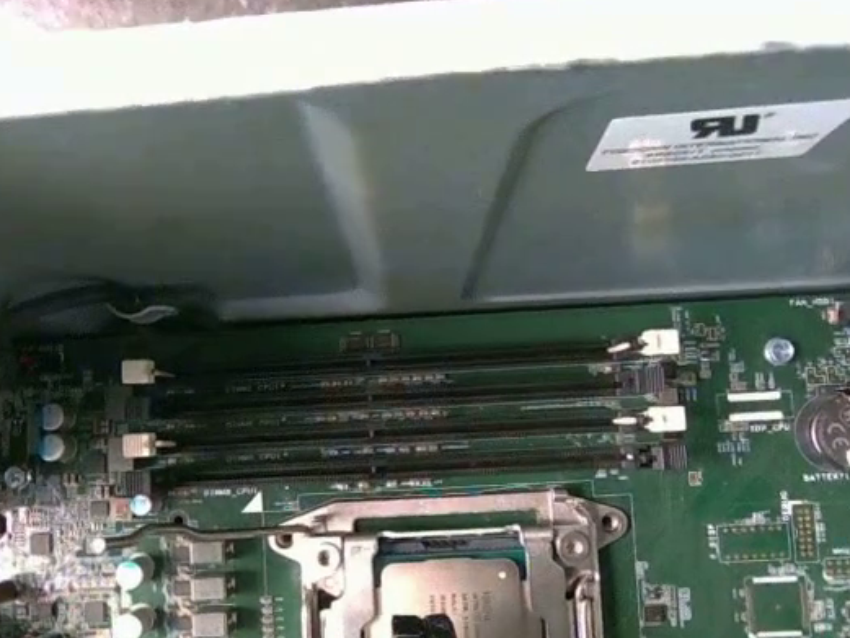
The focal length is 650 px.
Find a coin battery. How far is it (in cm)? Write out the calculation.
Location: (842, 428)
Edge pixels: (837, 389), (844, 471)
Apparent span = √((844 - 837)² + (471 - 389)²) = 82 px
Actual span ≈ 2.3 cm
Distance = focal length × actual span / apparent span = 650 × 2.3 / 82 = 18.2 cm
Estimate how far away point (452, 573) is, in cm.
17.8
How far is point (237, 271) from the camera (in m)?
0.155
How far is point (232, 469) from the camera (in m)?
0.190
